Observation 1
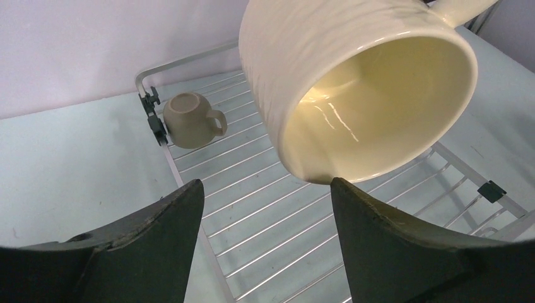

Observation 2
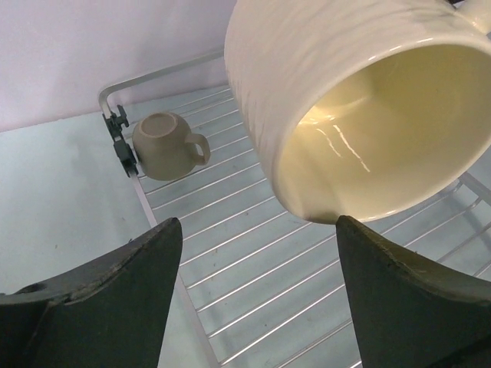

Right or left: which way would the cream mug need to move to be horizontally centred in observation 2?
left
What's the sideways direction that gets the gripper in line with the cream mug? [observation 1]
right
